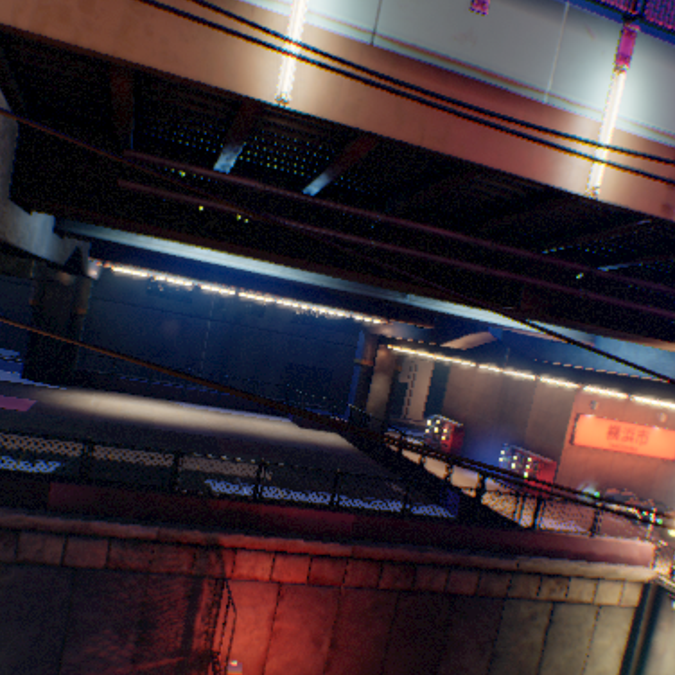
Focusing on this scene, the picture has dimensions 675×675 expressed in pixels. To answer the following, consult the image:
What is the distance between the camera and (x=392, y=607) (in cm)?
1845

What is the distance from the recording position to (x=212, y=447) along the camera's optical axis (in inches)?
1036

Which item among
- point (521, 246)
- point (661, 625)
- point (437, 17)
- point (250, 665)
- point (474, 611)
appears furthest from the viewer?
point (661, 625)

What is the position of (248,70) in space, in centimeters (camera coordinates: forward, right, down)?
(763, -120, -344)

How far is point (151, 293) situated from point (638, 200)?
4247cm

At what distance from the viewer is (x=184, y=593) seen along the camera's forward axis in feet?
52.8

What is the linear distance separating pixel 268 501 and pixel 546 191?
11.6 metres

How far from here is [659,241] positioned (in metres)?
12.1

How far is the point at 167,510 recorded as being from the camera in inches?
629

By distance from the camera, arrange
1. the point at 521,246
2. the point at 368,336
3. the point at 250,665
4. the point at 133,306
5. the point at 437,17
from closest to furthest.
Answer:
the point at 437,17 → the point at 521,246 → the point at 250,665 → the point at 368,336 → the point at 133,306

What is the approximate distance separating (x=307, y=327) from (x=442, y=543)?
33385 millimetres

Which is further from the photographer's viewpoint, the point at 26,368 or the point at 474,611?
the point at 26,368

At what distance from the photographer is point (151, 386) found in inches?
1440

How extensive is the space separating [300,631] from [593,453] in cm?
1994

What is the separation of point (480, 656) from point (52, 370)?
2806cm

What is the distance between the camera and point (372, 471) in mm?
28536

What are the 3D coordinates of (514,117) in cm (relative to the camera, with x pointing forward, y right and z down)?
(898, 254, -319)

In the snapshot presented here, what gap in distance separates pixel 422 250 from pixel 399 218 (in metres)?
0.98

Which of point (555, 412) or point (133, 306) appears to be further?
point (133, 306)

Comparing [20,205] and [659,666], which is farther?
[659,666]

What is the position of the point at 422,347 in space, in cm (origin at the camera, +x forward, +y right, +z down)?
(3505, 491, 74)

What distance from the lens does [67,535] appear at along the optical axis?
588 inches

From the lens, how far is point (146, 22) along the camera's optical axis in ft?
23.5
